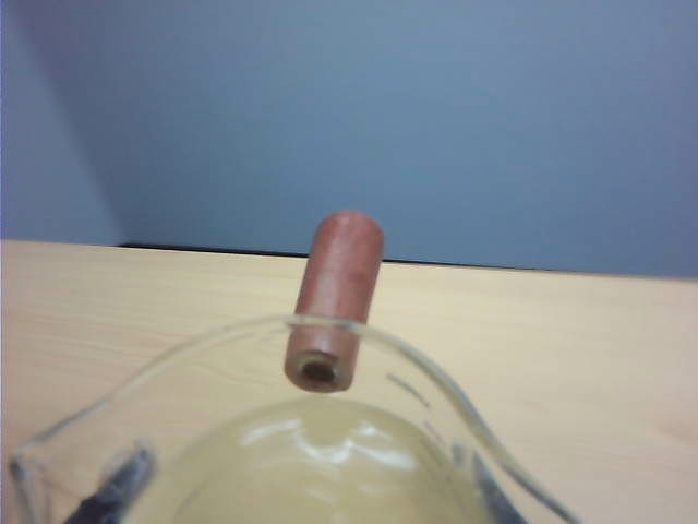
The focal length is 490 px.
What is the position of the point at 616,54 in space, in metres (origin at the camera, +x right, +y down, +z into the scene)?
(0.686, -0.541, 1.307)

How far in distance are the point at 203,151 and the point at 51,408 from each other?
5.275ft

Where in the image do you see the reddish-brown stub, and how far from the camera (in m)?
(336, 299), 0.103 m

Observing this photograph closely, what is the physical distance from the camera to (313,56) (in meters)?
1.59

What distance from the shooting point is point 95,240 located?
2.33 metres

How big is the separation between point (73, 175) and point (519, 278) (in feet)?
7.29

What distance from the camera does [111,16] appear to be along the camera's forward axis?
1774 millimetres

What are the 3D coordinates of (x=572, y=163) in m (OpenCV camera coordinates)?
(0.651, -0.292, 1.496)

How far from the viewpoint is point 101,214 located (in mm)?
2345

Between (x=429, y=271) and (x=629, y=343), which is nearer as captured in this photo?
(x=629, y=343)

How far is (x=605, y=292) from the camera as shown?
0.50 metres

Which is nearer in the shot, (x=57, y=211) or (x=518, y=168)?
(x=518, y=168)

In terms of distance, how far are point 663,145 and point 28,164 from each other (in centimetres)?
226.7

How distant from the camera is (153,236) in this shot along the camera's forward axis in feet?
7.70

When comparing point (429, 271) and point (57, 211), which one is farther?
point (57, 211)

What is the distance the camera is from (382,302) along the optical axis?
542 mm

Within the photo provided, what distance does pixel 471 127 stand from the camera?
60.72 inches

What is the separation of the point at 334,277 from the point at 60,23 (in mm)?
2255
